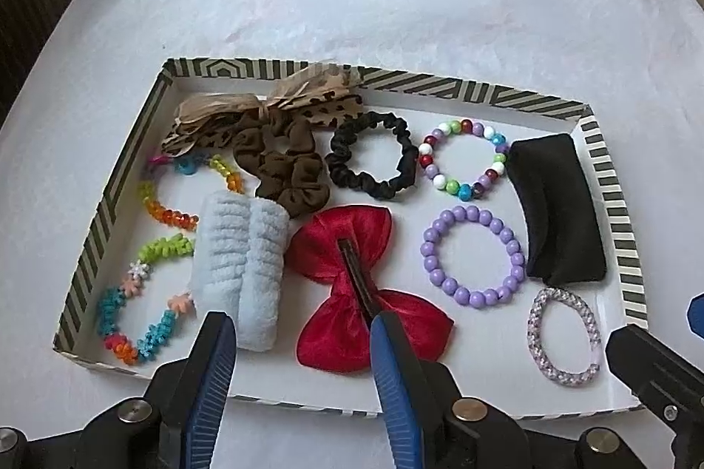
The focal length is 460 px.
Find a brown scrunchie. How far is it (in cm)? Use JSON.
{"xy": [289, 176], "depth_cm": 28.0}
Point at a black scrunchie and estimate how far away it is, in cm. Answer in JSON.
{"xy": [342, 176], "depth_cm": 29.1}
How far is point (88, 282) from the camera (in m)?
0.238
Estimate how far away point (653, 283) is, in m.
0.255
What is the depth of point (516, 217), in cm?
28.4
